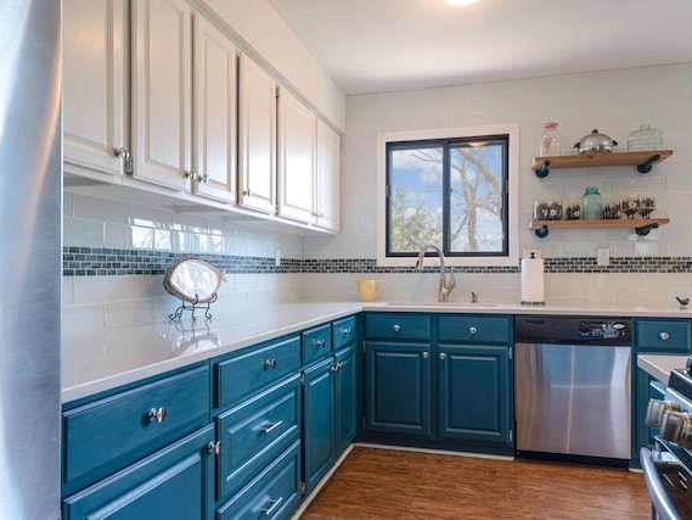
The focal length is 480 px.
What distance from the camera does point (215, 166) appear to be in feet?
6.55

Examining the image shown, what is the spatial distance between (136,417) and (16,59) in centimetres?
82

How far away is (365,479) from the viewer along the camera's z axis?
8.26 feet

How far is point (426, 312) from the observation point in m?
2.87

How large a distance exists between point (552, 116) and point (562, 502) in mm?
2375

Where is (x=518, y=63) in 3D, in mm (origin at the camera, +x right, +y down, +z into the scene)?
(1110, -1259, 3106)

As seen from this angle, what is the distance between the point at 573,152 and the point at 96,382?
10.4 feet

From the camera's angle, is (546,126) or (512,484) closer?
(512,484)

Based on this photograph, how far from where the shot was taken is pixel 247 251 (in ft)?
9.29

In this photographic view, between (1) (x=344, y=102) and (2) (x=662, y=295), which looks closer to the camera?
(2) (x=662, y=295)

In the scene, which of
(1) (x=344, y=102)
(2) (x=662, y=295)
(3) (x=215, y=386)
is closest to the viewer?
(3) (x=215, y=386)

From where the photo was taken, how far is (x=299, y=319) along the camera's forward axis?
212 centimetres

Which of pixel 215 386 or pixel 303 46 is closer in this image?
pixel 215 386

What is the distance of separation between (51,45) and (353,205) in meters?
3.16

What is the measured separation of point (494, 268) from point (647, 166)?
1134 mm

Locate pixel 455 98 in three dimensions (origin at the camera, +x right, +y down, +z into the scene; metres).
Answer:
(0.78, -1.16, 3.46)

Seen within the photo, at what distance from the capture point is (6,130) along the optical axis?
483 millimetres

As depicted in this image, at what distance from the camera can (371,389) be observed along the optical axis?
2.94 metres

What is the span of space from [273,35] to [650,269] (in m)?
2.69

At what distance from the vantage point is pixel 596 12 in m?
2.49

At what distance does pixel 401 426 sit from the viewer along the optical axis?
9.51 ft

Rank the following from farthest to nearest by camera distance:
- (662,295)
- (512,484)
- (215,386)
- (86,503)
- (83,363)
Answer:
(662,295)
(512,484)
(215,386)
(83,363)
(86,503)

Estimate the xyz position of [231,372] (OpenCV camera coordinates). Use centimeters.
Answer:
(-35, 34, 147)
